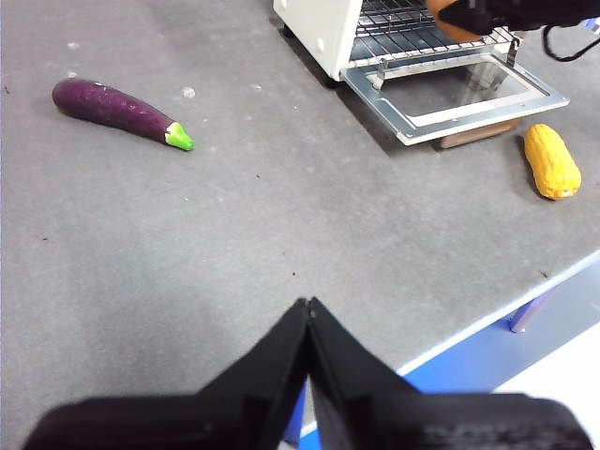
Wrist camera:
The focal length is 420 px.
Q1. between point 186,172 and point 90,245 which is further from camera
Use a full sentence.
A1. Of point 186,172 and point 90,245, the one with the larger depth is point 186,172.

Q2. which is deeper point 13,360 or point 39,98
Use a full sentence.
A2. Between point 13,360 and point 39,98, the greater distance from the camera belongs to point 39,98.

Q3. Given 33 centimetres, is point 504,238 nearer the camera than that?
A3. No.

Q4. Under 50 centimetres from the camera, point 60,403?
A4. Yes.

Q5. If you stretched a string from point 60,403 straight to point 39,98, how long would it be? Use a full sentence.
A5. The straight-line distance between point 60,403 and point 39,98 is 37.2 centimetres.

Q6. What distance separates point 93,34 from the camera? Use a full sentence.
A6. The photo places point 93,34 at a depth of 61.0 centimetres.

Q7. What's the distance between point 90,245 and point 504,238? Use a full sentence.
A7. The real-world distance between point 90,245 and point 504,238 is approximately 43.2 centimetres.

